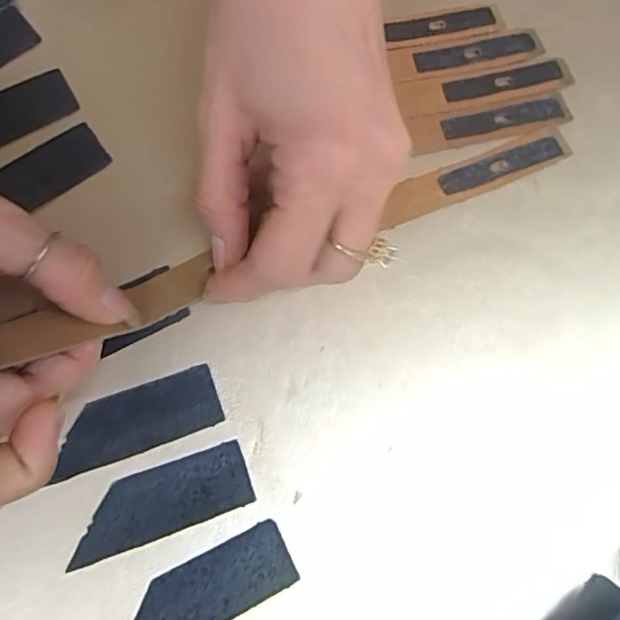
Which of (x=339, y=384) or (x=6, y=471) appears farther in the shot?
(x=339, y=384)

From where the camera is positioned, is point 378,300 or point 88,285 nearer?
point 88,285

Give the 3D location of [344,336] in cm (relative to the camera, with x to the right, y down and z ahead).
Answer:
(1.3, 0.9, 23.1)

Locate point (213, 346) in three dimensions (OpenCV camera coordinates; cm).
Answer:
(-3.7, 1.3, 22.7)

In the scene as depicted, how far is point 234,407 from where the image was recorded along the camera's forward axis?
223 millimetres

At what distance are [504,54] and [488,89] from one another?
1.8 cm

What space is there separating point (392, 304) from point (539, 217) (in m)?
0.072

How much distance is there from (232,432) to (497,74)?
19.0 centimetres

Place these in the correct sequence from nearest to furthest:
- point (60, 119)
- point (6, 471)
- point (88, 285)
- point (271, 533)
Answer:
point (6, 471) < point (88, 285) < point (271, 533) < point (60, 119)

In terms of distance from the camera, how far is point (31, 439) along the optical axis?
0.565 feet

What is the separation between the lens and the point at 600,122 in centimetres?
25.6

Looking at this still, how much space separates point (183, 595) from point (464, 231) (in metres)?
0.170

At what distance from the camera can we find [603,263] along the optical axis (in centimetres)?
24.6

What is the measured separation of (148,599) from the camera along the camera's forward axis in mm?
209

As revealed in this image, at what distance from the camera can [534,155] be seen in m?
0.248

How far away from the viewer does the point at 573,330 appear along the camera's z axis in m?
0.239

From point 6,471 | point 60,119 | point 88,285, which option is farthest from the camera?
point 60,119

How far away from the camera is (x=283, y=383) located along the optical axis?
8.93 inches

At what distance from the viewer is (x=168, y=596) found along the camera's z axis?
0.209 metres

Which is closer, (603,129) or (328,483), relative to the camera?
(328,483)

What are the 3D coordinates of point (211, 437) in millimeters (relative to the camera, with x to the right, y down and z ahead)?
(-36, 46, 220)

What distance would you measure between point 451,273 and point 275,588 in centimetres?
13.2
